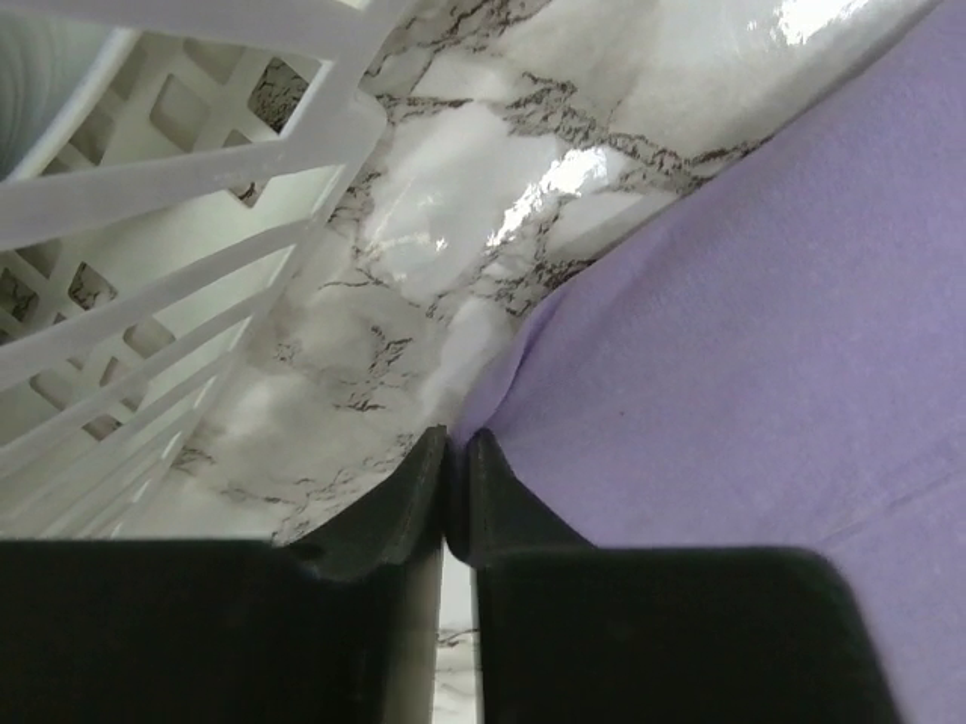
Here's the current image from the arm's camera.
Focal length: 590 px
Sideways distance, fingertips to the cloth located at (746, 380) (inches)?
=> 2.9 inches right
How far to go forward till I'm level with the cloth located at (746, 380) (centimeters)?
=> 1.4 centimeters
